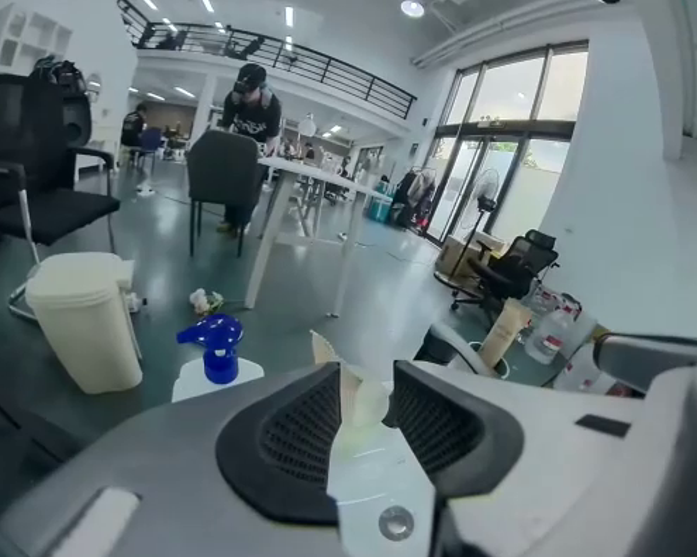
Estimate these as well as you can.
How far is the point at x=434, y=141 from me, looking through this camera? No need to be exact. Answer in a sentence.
The depth is 14 feet.
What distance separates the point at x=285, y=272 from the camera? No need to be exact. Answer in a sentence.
I'd estimate 5 feet.
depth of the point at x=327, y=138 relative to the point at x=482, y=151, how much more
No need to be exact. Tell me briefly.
Roughly 12 feet farther from the camera.
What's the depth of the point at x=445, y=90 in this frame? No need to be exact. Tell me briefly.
Close to 12 feet.
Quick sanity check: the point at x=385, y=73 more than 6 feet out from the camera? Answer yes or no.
yes
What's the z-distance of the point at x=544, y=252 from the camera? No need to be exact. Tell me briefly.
Approximately 5 feet.
